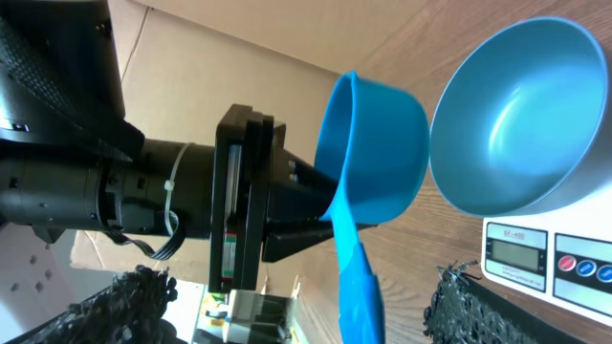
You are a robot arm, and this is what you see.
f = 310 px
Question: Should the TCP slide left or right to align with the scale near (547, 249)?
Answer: right

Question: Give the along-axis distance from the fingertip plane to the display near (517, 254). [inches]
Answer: approx. 6.6 inches

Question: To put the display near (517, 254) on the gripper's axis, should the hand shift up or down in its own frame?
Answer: down

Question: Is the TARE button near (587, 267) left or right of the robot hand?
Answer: right

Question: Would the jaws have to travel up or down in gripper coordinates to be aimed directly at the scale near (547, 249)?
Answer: down

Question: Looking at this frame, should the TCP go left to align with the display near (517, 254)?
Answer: no

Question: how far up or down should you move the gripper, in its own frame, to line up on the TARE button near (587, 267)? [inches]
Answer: down by 3.9 inches

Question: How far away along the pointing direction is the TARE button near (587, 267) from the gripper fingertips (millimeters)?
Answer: approx. 119 millimeters

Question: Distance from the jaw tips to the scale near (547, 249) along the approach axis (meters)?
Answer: approx. 0.149 meters

